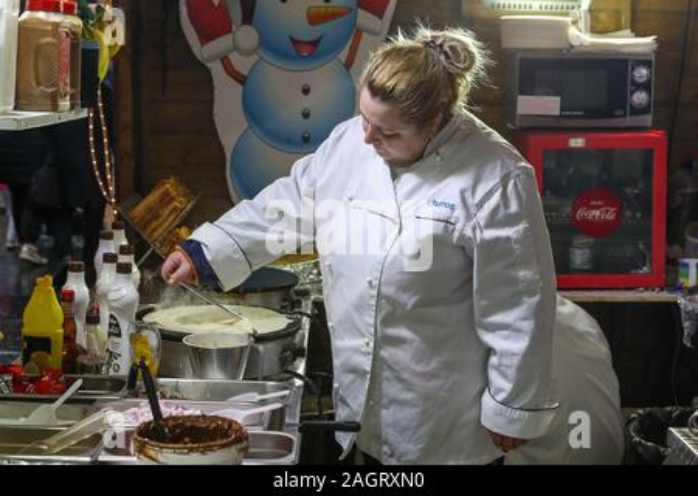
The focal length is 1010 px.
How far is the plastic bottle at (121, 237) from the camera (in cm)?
294.5
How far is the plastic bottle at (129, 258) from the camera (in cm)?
269.7
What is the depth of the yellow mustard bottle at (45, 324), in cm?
242.6
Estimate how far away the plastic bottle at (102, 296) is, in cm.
258.0
